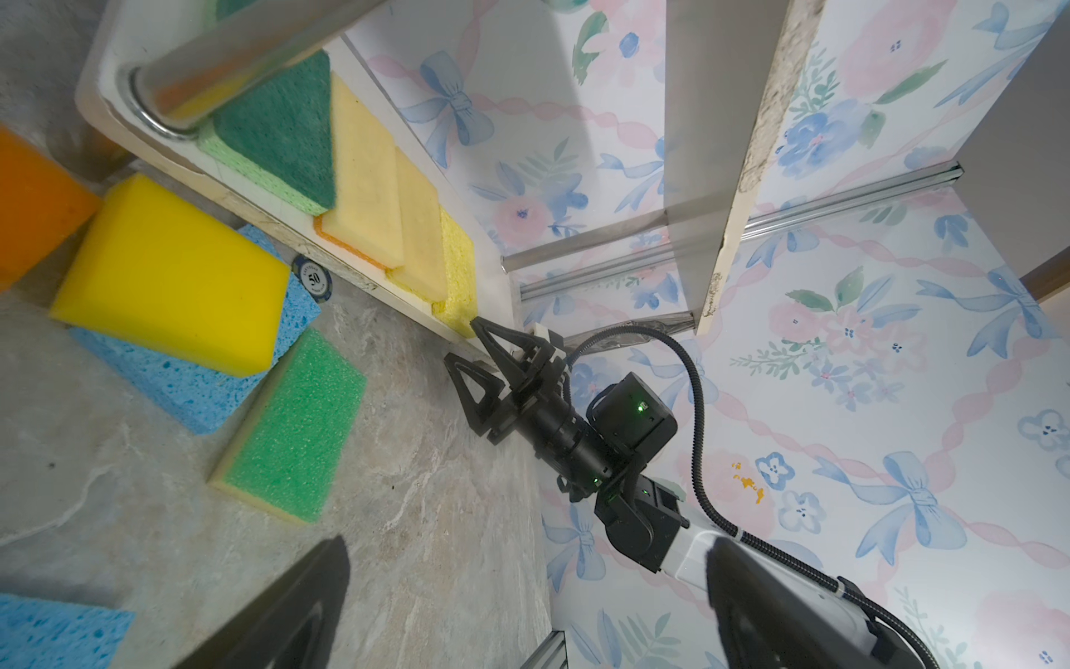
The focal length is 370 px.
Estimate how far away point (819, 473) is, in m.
0.691
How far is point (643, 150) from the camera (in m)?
0.683
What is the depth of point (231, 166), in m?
0.198
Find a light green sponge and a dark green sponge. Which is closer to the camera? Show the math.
Light green sponge: pixel (276, 468), depth ≈ 24.0 cm
Dark green sponge: pixel (265, 135), depth ≈ 20.3 cm
Comparison: 20.3 < 24.0
Closer: dark green sponge
